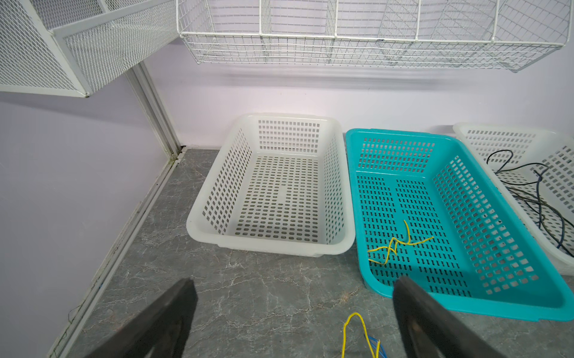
depth of the teal basket at (483, 267): 34.8 cm
L/R of the teal basket at (483, 267) w.r.t. gripper: Right
fingertips → the white basket at (273, 203): 37.3 cm
